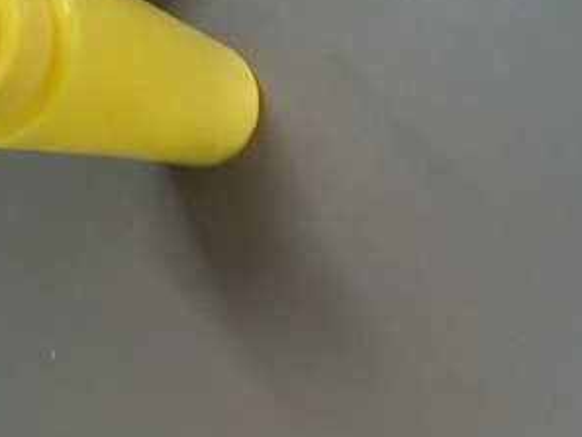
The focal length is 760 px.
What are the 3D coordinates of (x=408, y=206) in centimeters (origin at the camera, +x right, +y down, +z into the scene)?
(4.2, -0.4, 27.8)

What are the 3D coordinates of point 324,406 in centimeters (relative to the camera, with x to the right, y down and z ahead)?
(1.3, 7.2, 28.5)

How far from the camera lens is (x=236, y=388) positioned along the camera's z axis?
0.29 meters

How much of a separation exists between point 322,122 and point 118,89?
0.11 m

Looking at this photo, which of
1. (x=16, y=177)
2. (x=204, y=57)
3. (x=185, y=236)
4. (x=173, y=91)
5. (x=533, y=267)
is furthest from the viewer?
(x=16, y=177)

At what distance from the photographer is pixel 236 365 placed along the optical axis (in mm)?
295

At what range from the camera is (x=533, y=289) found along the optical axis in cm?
26.5

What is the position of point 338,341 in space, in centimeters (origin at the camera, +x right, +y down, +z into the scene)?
(1.8, 4.7, 28.4)

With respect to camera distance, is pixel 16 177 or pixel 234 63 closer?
pixel 234 63

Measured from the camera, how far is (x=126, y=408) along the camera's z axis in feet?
1.01

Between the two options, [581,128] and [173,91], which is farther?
[581,128]

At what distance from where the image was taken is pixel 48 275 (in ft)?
1.05

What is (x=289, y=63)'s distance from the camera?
0.29 meters

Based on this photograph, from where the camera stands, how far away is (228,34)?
298 mm

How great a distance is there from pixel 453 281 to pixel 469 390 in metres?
0.04

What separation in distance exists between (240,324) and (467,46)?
0.434 feet

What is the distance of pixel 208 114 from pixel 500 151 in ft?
0.34

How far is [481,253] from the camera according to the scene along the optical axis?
0.27m

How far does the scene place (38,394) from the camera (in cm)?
32.0

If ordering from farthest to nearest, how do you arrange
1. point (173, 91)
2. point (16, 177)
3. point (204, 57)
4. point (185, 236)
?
1. point (16, 177)
2. point (185, 236)
3. point (204, 57)
4. point (173, 91)

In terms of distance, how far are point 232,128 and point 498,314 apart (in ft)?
0.38
